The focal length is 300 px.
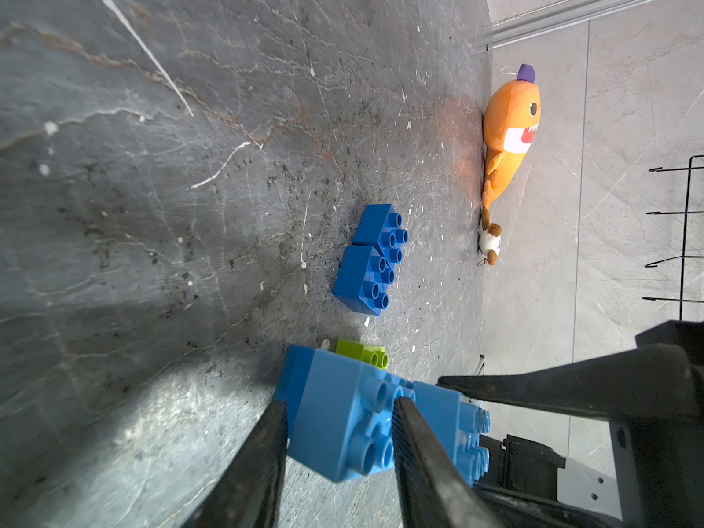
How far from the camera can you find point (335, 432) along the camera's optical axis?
0.296 ft

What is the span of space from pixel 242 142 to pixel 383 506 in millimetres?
286

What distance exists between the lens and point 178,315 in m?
0.10

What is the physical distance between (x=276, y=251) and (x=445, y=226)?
0.30 meters

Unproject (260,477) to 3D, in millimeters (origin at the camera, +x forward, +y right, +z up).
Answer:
(68, -21, -46)

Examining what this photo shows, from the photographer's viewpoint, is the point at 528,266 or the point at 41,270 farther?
the point at 528,266

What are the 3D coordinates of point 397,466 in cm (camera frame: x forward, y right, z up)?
(9.3, 1.4, -5.8)

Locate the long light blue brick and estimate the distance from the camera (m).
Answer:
(331, 425), 0.092 m

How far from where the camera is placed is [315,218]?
0.16 meters

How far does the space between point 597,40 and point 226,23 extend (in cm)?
82.0

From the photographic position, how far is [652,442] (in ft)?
0.38

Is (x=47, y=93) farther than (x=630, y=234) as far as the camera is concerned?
No

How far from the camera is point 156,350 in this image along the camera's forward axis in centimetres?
9.3

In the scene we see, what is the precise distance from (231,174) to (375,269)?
95 mm

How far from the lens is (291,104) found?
13.7cm

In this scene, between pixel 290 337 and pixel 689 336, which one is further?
pixel 290 337

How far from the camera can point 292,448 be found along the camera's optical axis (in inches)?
3.66

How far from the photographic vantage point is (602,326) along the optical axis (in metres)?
0.63
